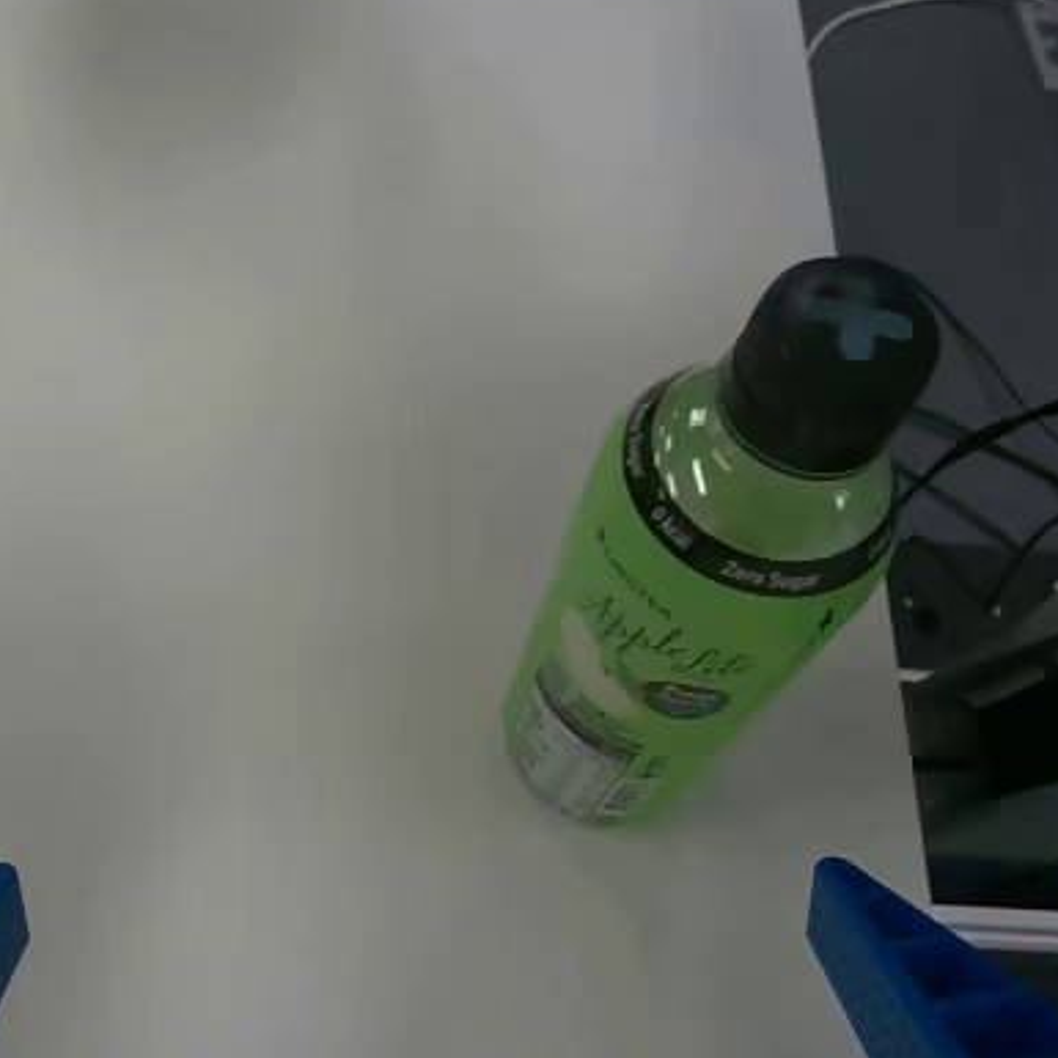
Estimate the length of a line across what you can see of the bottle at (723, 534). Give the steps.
Real size: about 6.0 cm
Edges: (613, 430), (830, 637)
Size in pixels = sqrt((830 - 613)^2 + (637 - 430)^2) = 300 px
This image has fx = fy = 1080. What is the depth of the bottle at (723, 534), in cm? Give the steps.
Distance = focal length * real size / size in pixels = 1080 * 6.0 / 300 = 21.6 cm
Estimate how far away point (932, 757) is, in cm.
71.3
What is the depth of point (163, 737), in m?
0.35
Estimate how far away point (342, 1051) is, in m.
0.31
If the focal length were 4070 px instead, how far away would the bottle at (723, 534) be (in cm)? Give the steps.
Distance = focal length * real size / size in pixels = 4070 * 6.0 / 300 = 81.4 cm
